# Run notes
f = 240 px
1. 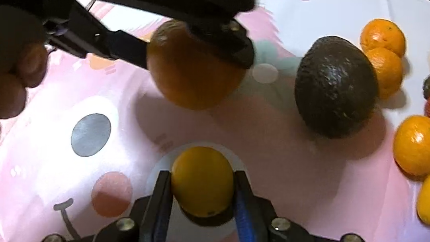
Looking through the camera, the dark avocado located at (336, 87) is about 12 centimetres away.
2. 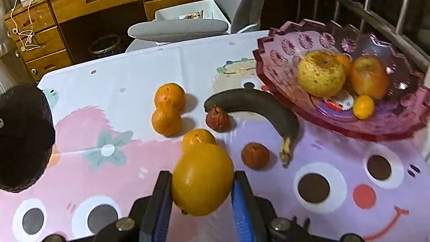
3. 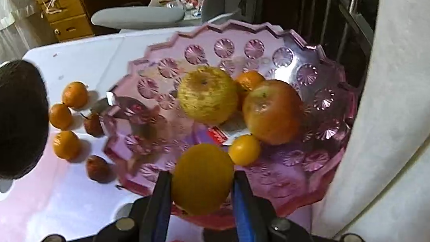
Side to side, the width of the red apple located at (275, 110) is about 7 centimetres.
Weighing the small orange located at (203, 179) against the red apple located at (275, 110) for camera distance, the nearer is the small orange.
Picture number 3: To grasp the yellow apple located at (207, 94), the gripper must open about 7 centimetres.
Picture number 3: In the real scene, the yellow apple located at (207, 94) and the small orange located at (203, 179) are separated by 16 centimetres, point to point.
